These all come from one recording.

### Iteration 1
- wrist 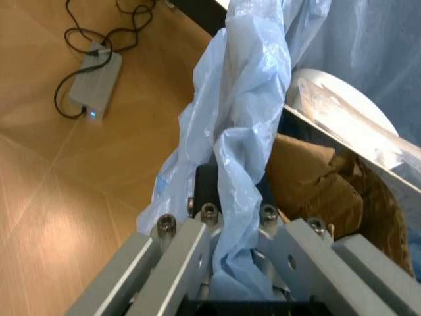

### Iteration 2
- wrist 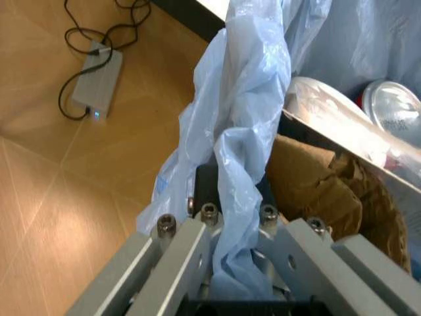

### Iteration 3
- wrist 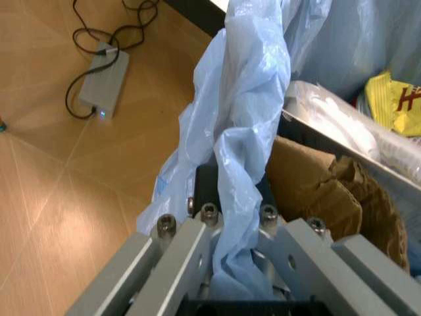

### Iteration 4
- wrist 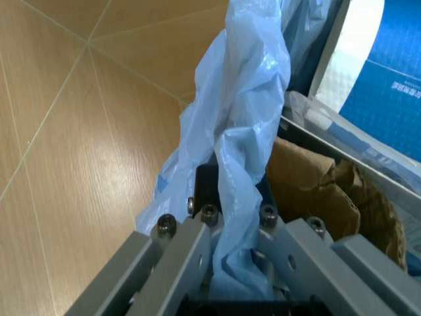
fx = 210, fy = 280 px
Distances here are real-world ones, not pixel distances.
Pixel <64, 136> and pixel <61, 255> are 155 millimetres apart.
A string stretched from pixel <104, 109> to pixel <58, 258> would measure 207 millimetres.
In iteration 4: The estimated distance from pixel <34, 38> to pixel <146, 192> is 309 millimetres.
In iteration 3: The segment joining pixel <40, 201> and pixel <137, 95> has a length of 504 millimetres.
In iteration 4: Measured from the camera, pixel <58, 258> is 346 millimetres away.
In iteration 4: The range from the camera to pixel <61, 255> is 347 millimetres.
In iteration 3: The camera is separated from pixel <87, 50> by 989 millimetres.
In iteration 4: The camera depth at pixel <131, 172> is 398 millimetres.
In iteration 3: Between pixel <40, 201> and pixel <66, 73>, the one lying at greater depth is pixel <66, 73>.
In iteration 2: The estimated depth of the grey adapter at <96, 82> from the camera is 933 millimetres.
